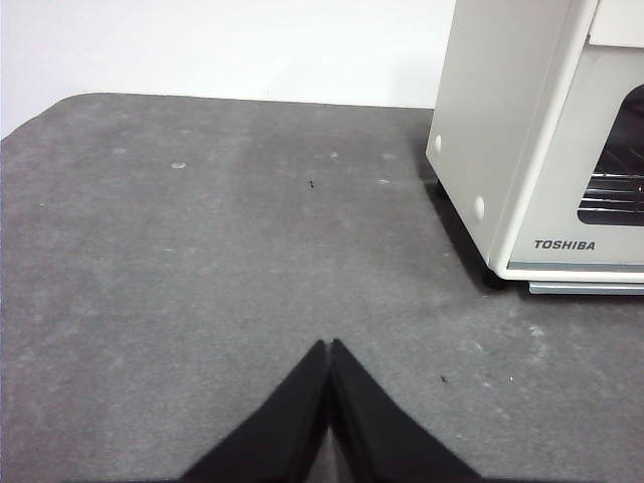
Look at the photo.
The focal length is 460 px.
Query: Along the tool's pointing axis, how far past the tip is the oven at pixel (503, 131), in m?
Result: 0.20 m
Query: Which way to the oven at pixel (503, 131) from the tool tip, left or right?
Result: Right
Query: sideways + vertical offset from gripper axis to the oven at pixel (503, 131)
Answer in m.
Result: Right: 0.11 m, then up: 0.03 m
